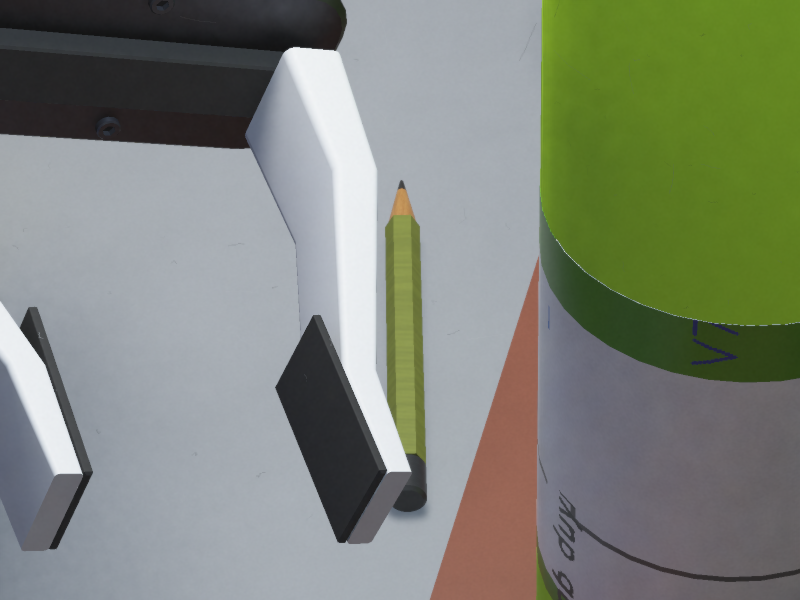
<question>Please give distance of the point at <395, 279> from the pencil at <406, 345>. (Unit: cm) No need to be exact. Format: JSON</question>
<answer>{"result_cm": 3}</answer>
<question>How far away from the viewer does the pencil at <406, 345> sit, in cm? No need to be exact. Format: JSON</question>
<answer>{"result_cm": 75}</answer>
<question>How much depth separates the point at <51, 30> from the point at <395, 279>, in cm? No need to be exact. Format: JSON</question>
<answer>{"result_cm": 28}</answer>
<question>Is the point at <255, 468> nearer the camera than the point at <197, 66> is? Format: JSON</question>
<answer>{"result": false}</answer>
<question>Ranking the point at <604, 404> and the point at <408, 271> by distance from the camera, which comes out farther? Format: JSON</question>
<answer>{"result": "point at <408, 271>"}</answer>
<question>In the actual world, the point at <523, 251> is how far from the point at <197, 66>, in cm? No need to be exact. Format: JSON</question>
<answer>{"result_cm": 30}</answer>
